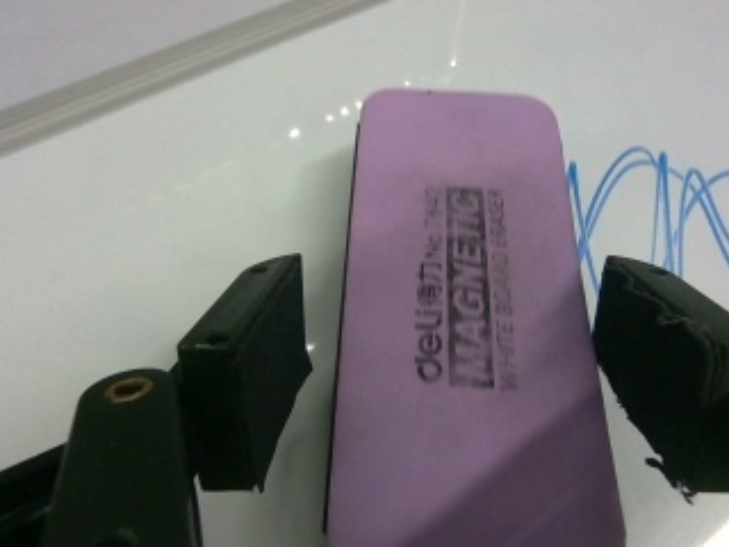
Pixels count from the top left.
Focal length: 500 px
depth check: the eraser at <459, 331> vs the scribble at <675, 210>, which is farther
Farther: the scribble
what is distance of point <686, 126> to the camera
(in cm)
Estimated at 15.9 cm.
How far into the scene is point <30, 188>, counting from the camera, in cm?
Point <30, 188> sits about 15.4 cm away.
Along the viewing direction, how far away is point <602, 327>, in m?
That's 0.087 m.
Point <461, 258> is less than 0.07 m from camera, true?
No
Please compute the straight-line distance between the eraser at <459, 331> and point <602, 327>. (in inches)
Just about 1.1 in.
